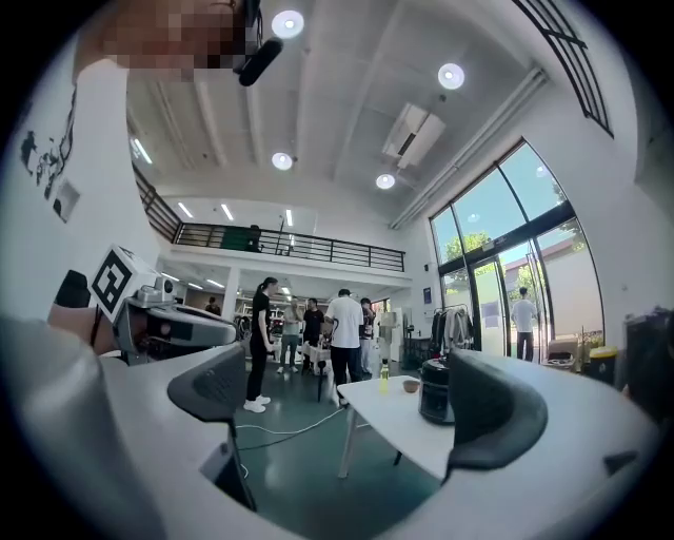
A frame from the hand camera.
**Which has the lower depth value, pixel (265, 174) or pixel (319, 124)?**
That would be pixel (319, 124).

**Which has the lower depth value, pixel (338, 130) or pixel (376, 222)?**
That would be pixel (338, 130).

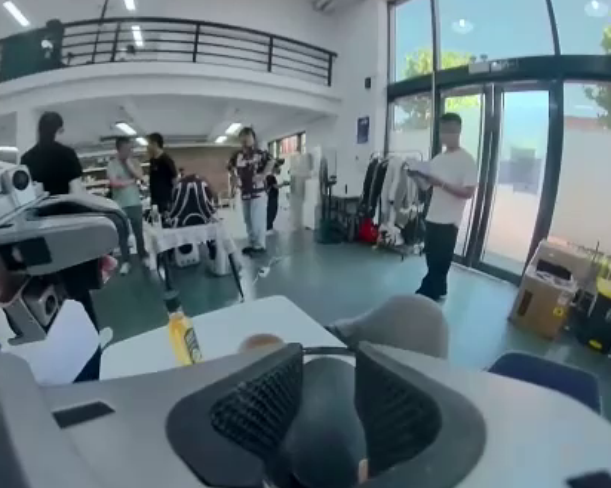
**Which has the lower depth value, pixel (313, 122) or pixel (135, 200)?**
That would be pixel (135, 200).

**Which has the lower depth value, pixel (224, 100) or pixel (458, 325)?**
That would be pixel (458, 325).

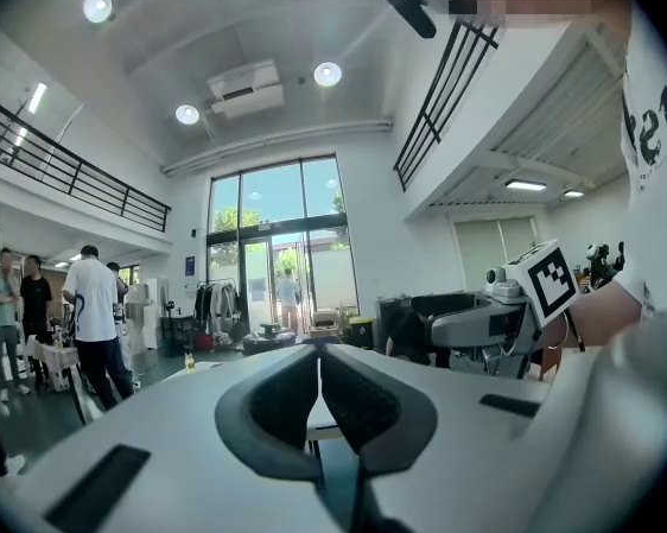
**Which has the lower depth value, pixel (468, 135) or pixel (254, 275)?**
That would be pixel (468, 135).

